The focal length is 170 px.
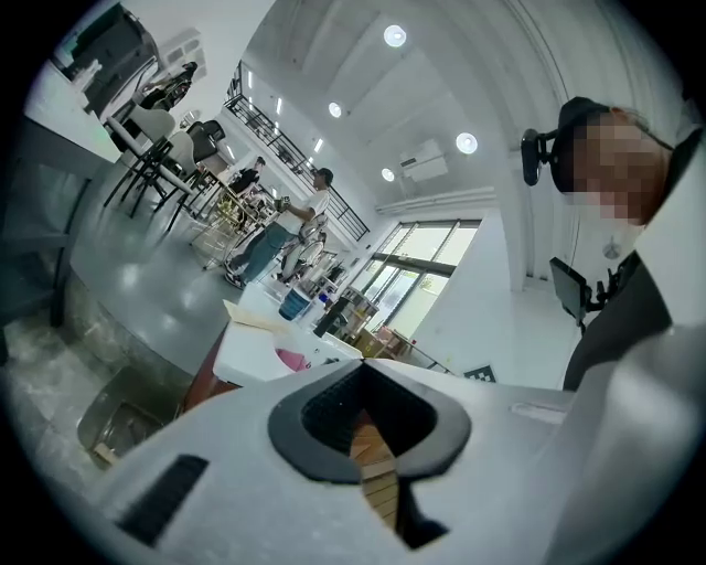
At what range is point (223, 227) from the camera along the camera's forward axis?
2827mm

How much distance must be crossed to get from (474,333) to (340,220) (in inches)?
239.14

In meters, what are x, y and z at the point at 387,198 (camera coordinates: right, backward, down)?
(1.225, -6.830, -3.501)

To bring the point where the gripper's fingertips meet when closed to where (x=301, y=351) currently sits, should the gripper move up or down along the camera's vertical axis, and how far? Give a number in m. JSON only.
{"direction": "down", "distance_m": 0.192}

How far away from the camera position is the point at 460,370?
2.023m

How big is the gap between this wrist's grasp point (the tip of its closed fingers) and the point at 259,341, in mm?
291

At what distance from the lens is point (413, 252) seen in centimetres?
495.9

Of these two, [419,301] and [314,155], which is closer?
[419,301]

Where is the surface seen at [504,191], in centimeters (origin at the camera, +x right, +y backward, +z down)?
(142.5, -121.1, -85.0)

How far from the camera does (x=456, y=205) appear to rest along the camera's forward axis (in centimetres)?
432.1

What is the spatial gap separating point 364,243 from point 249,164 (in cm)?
516.8

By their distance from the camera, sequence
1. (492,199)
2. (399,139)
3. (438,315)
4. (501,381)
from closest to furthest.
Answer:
(501,381), (438,315), (492,199), (399,139)

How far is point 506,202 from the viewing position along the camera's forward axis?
1278 mm

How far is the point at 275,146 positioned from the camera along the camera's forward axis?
189.79 inches

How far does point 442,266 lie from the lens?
3734mm

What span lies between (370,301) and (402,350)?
1027 millimetres

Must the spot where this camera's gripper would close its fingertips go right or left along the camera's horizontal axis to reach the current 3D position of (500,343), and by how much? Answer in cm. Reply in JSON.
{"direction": "right", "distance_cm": 198.9}

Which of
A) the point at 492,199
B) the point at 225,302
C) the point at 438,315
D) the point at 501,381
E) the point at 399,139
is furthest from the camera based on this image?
the point at 399,139

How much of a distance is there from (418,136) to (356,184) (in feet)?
11.000

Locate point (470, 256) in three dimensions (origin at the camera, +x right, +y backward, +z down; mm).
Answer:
(2318, -3095, -443)

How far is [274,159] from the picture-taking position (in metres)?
4.608

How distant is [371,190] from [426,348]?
6.847m

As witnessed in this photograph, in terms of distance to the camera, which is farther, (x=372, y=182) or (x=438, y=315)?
(x=372, y=182)

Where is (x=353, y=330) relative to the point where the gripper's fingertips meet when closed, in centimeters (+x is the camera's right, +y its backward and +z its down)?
(-11.8, -273.9, 88.2)

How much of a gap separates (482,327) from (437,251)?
253.8 cm

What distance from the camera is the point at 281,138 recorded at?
15.886ft

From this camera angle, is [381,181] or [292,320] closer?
[292,320]
